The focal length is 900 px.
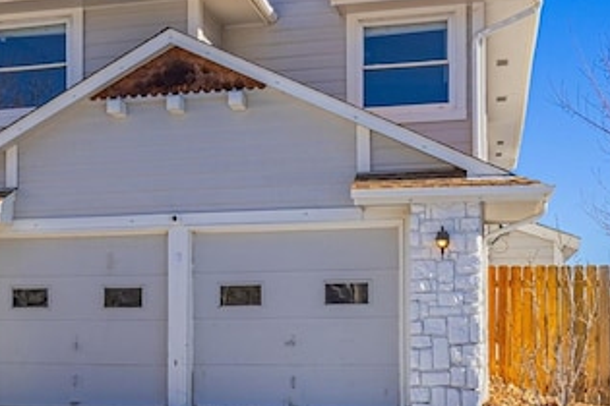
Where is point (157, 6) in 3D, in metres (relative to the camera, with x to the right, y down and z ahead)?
(-1.99, -2.66, 12.11)

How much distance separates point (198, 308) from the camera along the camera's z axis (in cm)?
1049

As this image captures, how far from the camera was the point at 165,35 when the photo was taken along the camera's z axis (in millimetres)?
10512

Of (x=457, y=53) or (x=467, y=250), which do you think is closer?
(x=467, y=250)

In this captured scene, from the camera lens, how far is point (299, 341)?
10.3 m

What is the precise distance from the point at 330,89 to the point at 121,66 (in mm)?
3223

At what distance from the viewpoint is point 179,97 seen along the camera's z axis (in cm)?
1038

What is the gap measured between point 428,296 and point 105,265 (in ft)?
12.5

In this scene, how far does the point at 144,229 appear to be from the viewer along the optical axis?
10536 millimetres

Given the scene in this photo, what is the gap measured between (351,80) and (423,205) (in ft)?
10.4

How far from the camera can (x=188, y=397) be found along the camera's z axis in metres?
10.4

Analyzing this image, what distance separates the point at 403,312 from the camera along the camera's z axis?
10087 millimetres

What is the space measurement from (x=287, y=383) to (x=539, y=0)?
611 cm

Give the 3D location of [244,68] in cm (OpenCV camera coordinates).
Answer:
(-69, -153, 1027)

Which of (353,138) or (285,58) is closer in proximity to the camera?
(353,138)

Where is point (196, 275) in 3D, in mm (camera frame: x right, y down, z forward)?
(-1270, 849, 10517)

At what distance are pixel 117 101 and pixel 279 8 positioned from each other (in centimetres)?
341

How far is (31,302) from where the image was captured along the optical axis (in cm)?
1084

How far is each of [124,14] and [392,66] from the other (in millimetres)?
3685

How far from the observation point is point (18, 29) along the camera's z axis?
12.3 metres

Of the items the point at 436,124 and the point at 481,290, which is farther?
the point at 436,124
